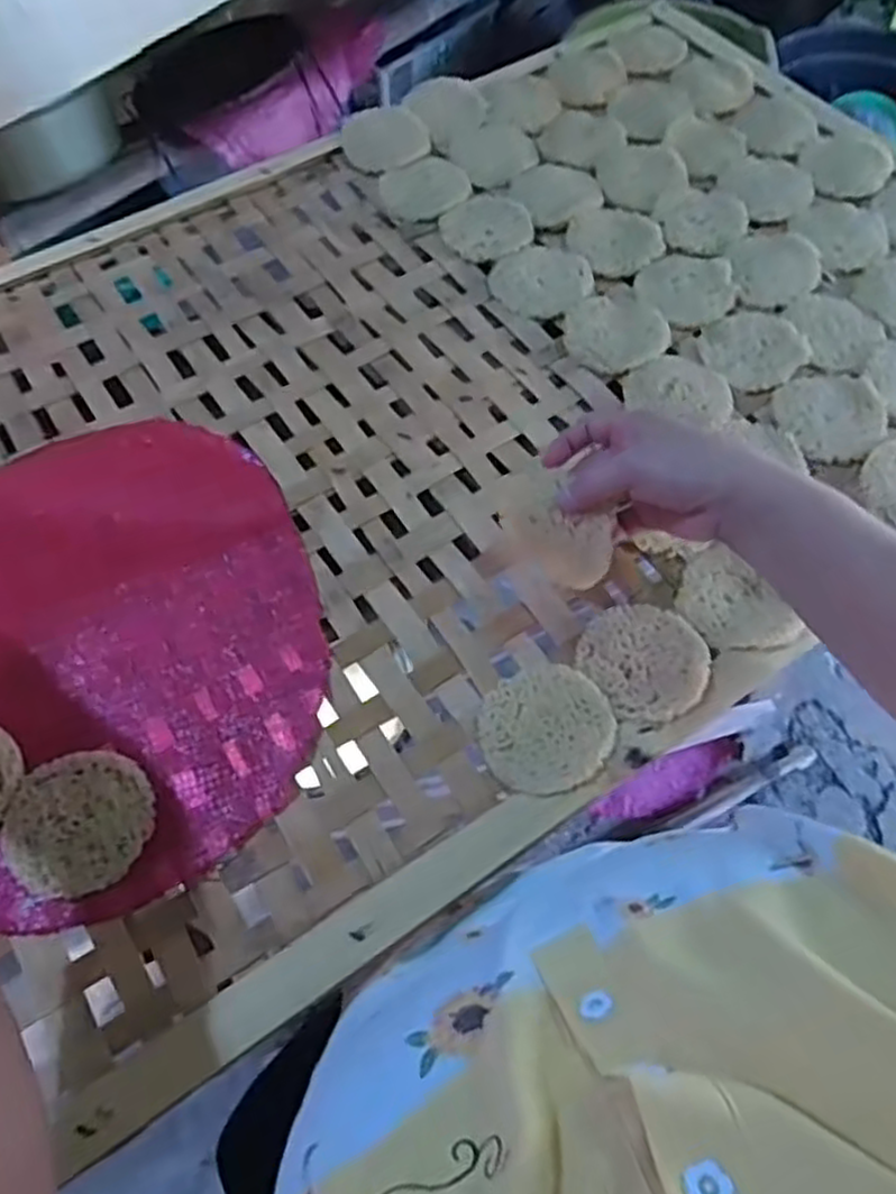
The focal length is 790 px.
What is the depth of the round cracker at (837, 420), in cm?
57.3
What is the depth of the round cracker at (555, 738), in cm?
47.4
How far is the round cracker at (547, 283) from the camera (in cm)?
64.7
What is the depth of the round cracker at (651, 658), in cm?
49.3
